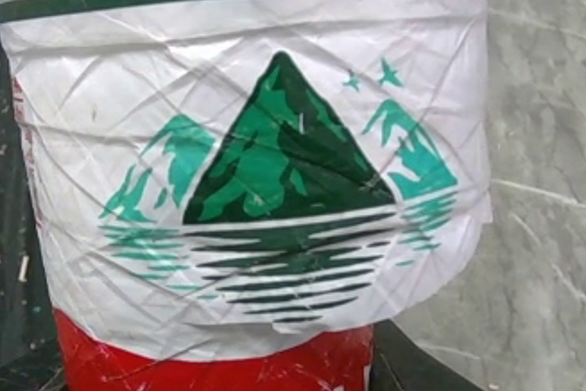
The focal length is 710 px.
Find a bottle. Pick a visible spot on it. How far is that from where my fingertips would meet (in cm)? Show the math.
Where the fingertips would meet: at (239, 306), depth ≈ 14.9 cm
Bottle: at (248, 92), depth ≈ 6.7 cm
Ahead = object depth − fingertip depth = 6.7 − 14.9 = -8.2 cm
Right of the fingertips ≈ 0.4 cm
Down from the fingertips ≈ -3.0 cm
Straight-line distance = √(ahead² + right² + down²) = √((-8.2)² + 0.4² + (-3.0)²) = 8.7 cm
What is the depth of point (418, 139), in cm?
7.3
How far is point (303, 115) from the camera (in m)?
0.068
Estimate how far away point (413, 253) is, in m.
0.076
